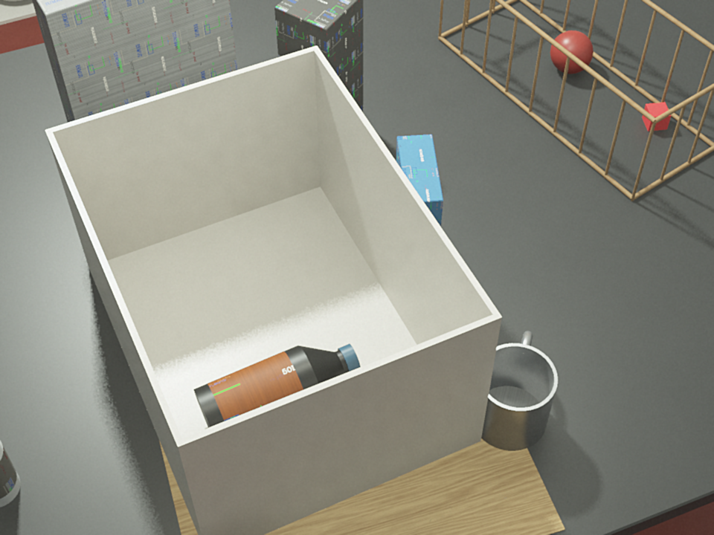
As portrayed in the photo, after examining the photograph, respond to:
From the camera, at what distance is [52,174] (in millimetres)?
1376

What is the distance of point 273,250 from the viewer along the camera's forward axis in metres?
1.292

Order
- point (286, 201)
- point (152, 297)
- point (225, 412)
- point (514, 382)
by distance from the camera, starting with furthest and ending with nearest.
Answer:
point (286, 201), point (152, 297), point (514, 382), point (225, 412)

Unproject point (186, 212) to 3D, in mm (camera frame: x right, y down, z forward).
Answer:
(-199, -65, 1282)

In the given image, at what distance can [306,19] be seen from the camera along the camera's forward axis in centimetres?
124.3

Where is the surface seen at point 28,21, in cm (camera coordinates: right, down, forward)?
(-86.9, -65.0, 290.8)

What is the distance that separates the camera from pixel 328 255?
1.287 metres

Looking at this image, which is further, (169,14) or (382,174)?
(169,14)

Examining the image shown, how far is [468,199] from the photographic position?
1347mm

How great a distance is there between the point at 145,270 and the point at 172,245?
1.83 inches

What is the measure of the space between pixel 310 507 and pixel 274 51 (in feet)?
2.286

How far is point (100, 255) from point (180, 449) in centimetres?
21.9

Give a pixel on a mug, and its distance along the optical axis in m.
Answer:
(519,388), 1.171 m

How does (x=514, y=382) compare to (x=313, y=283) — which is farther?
(x=313, y=283)

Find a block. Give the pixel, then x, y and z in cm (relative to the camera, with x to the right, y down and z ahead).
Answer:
[655, 112], at (38.1, -19.8, 140.4)

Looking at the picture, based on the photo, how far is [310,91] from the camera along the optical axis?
1.228 meters

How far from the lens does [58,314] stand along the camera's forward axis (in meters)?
1.241

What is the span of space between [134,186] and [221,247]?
13.5cm

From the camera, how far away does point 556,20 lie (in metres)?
1.557
